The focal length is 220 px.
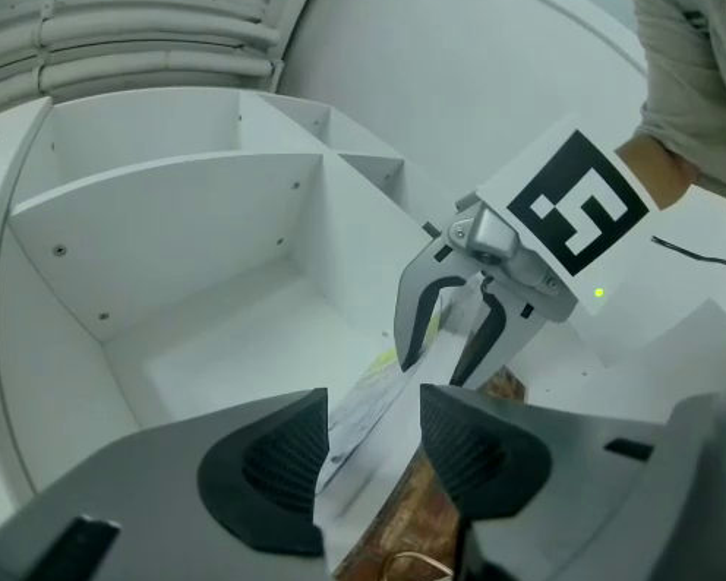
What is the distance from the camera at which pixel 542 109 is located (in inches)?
17.98

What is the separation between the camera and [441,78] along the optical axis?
58.4 cm

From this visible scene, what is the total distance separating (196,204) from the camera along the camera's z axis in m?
0.22

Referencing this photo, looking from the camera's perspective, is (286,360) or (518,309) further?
(286,360)

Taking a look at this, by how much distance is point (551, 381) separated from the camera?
519mm

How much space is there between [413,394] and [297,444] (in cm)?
8.9

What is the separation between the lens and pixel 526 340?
12.6 centimetres

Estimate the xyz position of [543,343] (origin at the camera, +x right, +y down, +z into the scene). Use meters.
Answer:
(0.492, 0.150, 0.496)

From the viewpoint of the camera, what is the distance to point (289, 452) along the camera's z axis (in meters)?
0.07

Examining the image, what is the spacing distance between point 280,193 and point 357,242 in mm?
143

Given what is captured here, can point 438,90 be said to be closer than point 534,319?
No

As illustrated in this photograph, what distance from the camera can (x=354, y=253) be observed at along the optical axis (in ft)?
1.19

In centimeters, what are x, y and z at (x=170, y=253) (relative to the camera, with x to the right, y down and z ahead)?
(-25.0, -4.5, 23.5)

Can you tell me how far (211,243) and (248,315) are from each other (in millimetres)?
134

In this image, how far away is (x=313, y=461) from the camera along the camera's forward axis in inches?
3.50

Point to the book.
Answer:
(363,420)

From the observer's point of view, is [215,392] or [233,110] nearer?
[215,392]

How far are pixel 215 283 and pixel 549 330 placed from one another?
2.514ft
